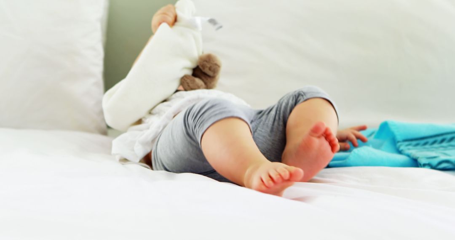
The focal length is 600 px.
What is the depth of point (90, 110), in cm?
158.3
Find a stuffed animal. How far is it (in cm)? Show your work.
Location: (203, 73)
Endpoints: (185, 90), (219, 59)
Apparent size = √((219 − 185)² + (90 − 59)²) = 46 px
Actual size ≈ 10.1 cm
Distance from the camera = focal length × actual size ÷ apparent size = 600 × 10.1 ÷ 46 = 131.7 cm
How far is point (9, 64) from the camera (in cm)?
148.2
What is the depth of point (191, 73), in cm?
136.3
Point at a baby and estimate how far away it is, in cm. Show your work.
Location: (252, 137)
Endpoints: (163, 130), (365, 139)
Apparent size = √((365 − 163)² + (139 − 130)²) = 202 px
Actual size ≈ 33.0 cm
Distance from the camera = focal length × actual size ÷ apparent size = 600 × 33.0 ÷ 202 = 98.0 cm
